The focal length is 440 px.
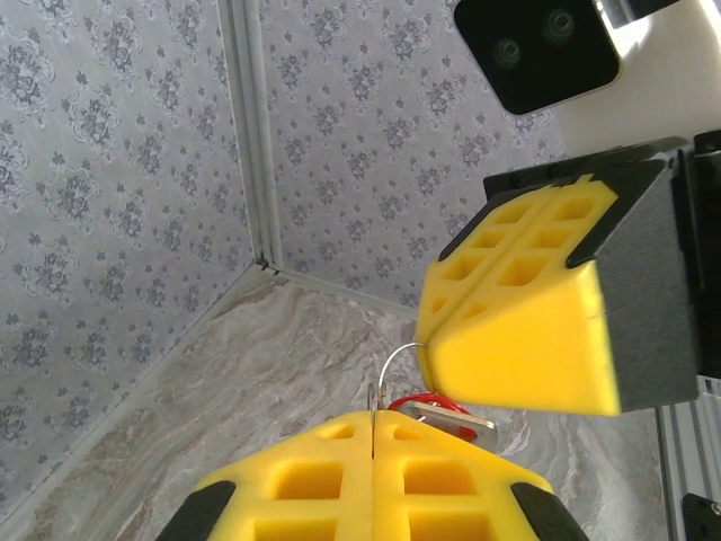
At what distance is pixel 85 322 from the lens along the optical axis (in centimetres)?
54.6

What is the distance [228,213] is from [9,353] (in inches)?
15.01

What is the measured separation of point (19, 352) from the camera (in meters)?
0.47

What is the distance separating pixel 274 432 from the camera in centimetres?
60.0

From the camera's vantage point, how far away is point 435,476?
2.84 inches

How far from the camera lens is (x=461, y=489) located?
71 mm

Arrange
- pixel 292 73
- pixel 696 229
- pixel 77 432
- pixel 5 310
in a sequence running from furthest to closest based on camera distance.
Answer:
pixel 292 73, pixel 77 432, pixel 5 310, pixel 696 229

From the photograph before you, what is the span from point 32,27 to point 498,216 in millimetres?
482

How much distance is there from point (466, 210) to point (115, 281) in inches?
20.08

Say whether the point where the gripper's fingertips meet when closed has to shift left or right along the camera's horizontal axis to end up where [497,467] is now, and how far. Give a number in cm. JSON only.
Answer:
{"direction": "right", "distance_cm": 1.9}

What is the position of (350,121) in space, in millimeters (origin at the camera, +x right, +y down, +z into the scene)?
(-23, -228, 673)

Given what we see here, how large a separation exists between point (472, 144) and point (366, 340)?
346 millimetres

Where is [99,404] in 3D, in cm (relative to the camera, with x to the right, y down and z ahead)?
(-36.9, 18.4, 60.6)

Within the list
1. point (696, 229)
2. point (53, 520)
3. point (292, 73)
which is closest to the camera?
point (696, 229)

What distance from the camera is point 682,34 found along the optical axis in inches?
4.59

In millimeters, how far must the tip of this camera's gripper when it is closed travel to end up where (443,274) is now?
48

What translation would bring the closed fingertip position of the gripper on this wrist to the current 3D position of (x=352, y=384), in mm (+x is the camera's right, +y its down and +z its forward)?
(-22, 136, 572)

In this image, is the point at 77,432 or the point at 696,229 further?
the point at 77,432

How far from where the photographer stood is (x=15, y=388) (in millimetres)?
482

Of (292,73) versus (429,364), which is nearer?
(429,364)

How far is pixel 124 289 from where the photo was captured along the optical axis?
59.0 cm

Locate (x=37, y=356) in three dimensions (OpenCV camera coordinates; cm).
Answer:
(-37.3, 9.7, 49.7)

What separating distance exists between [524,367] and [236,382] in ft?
2.05

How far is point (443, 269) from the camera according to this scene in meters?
0.12

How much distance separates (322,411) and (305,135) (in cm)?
43.1

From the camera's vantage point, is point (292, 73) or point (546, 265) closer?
point (546, 265)

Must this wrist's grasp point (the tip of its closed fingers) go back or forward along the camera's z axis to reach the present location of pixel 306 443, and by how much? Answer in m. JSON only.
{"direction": "back", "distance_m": 0.017}
